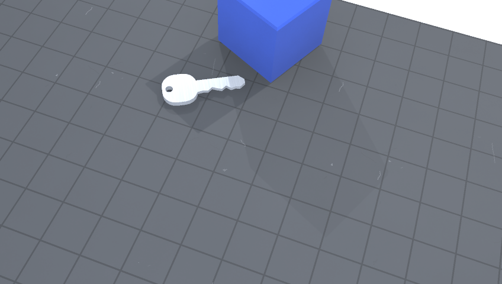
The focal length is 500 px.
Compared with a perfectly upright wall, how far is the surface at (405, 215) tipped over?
about 90°
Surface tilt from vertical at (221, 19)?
about 0°
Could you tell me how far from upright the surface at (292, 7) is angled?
about 90°
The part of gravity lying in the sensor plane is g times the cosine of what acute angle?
about 59°
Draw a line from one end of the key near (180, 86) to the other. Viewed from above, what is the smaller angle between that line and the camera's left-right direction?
about 11°
